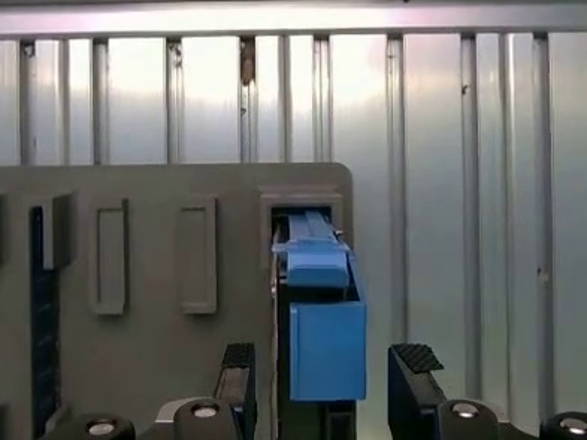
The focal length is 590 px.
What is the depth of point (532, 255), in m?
0.319
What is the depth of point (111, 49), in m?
0.319
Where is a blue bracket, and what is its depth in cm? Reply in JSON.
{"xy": [326, 325], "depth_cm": 15.9}
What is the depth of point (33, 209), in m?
0.286
